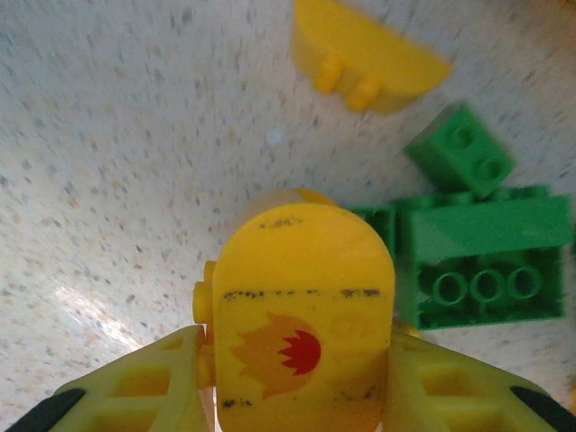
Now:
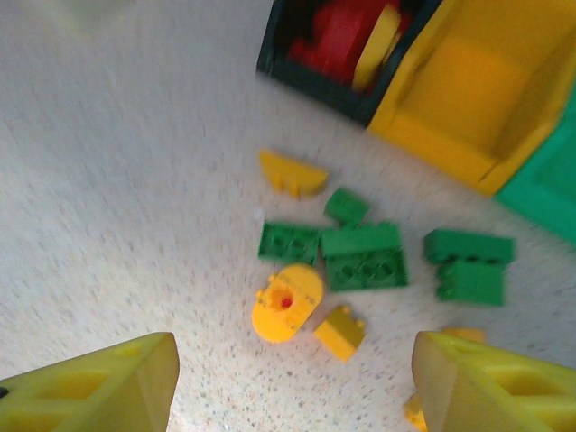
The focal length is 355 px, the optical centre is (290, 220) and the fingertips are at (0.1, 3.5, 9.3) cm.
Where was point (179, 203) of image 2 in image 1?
[109, 95]
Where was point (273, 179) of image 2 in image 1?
[320, 66]
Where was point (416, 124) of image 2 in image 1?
out of view
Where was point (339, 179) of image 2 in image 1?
[445, 78]
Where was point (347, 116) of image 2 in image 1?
out of view
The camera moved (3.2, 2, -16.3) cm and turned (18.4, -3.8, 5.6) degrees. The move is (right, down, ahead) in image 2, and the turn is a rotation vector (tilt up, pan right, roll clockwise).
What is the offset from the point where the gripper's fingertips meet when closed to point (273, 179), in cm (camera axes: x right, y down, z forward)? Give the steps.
In image 1: (320, 66)
Lens distortion: small
Corrected for the turn = (320, 66) rotated by (-18.4, 3.8, -5.6) degrees = (332, 185)
Disparity in x = 332 - 273 = 59 px
Pixels from centre = 332 - 290 = 42 px
Depth = (focal length × move right - pixels from centre × move ahead) / disparity = (355 × 3.2 - 42 × (-16.3)) / 59 = (1136 - (-684.6)) / 59 = 1820.6 / 59 = 30.9 cm
Right of the camera = (x - centre x) × depth / focal length = (273 - 290) × 30.9 / 355 = -1.5 cm
Down from the camera = (y - centre y) × depth / focal length = (179 - 220) × 30.9 / 355 = -3.6 cm
From the fingertips = (right, down, depth) - fingertips = (-1.5, -3.6, 30.9) - (0.1, 3.5, 9.3) = (-1.6, -7.1, 21.6) cm
Between the fingers? no
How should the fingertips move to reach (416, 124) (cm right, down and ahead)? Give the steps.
In image 1: out of view, so can't triangulate
Depth ≈ 29.6 cm
Right of the camera = (x - centre x) × depth / focal length = (416 - 290) × 29.6 / 355 = 10.5 cm
Down from the camera = (y - centre y) × depth / focal length = (124 - 220) × 29.6 / 355 = -8.0 cm
From the fingertips = (right, down, depth) - fingertips = (10.5, -8.0, 29.6) - (0.1, 3.5, 9.3) = (10.4, -11.5, 20.3) cm
Between the fingers? no
